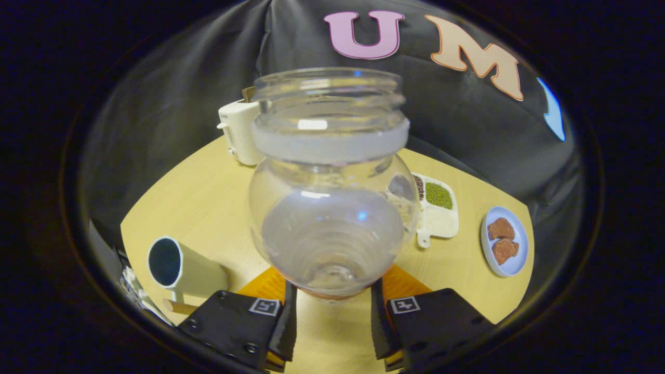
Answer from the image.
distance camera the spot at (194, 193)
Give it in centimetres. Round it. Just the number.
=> 34
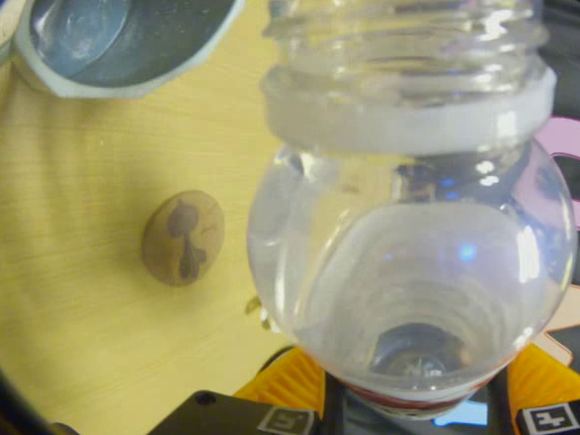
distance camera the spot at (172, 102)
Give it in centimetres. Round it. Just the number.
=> 23
